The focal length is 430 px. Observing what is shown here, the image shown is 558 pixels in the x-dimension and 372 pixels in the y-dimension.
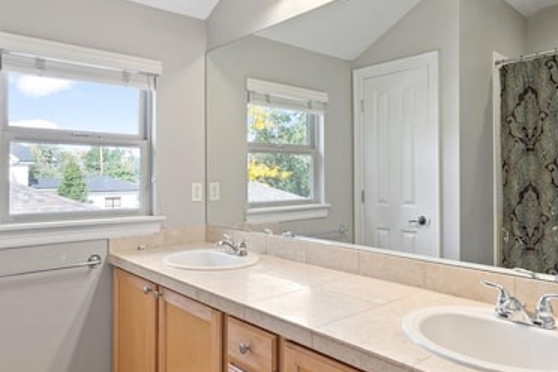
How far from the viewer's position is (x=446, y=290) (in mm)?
1484

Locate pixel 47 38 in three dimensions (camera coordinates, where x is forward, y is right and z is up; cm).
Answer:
(221, -112, 72)

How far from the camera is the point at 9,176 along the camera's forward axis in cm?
217

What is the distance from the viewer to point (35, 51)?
7.08 ft

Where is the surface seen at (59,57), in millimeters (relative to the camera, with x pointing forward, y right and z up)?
(2223, -1068, 632)

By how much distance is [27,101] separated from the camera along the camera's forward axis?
2.22 m

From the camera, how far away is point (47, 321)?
2.26 m

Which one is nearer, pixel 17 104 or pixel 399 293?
pixel 399 293

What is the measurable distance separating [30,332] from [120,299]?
41 centimetres

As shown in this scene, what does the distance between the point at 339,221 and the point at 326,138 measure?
0.40 meters

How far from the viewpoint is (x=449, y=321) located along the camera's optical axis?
1.24m

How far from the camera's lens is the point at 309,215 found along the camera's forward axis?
217cm

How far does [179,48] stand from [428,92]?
1617 mm

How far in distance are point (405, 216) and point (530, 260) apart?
48cm

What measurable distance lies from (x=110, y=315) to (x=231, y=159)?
1.07 m

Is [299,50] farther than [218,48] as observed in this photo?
No

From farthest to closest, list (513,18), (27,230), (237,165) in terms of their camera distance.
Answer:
(237,165), (27,230), (513,18)

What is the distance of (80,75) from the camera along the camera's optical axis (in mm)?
2301

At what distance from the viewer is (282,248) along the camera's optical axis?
223 cm

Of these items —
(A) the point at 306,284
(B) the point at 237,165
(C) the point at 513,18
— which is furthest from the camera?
(B) the point at 237,165

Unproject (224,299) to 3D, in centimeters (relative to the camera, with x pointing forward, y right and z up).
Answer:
(153, -18, -39)

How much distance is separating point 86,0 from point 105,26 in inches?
5.7

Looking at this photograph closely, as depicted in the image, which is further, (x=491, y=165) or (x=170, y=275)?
(x=170, y=275)
